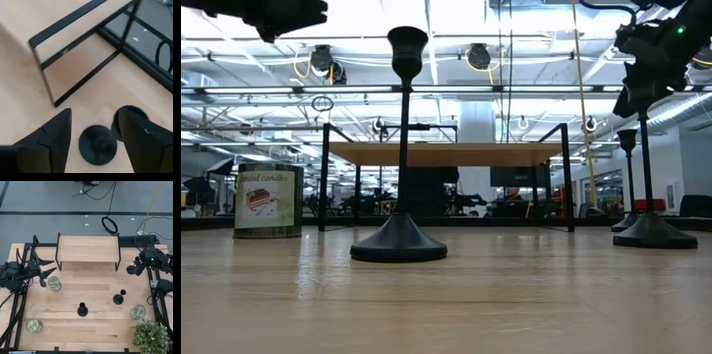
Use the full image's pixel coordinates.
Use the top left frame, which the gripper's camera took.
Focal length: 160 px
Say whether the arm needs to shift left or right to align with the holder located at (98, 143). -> I'm going with right.
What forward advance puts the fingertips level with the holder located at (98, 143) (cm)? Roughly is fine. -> 13 cm or so.
